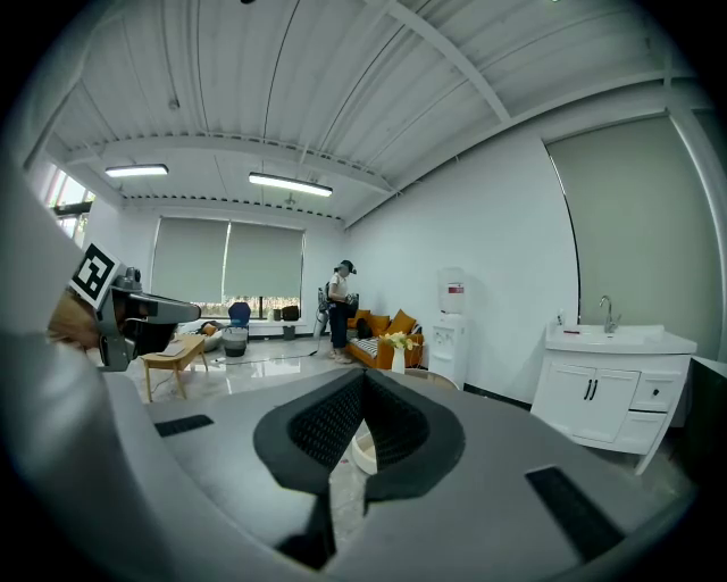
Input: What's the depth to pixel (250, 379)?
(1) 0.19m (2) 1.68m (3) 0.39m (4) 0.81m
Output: (2) 1.68m
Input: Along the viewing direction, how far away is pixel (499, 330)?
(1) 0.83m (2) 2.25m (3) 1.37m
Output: (3) 1.37m
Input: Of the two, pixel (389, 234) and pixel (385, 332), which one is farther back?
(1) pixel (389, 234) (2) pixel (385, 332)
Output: (1) pixel (389, 234)
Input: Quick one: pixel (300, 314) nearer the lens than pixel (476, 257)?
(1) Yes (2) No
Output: (2) No
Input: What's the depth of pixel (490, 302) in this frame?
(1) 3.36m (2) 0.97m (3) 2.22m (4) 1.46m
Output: (4) 1.46m
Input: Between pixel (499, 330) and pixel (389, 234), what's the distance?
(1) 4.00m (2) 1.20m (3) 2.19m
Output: (3) 2.19m
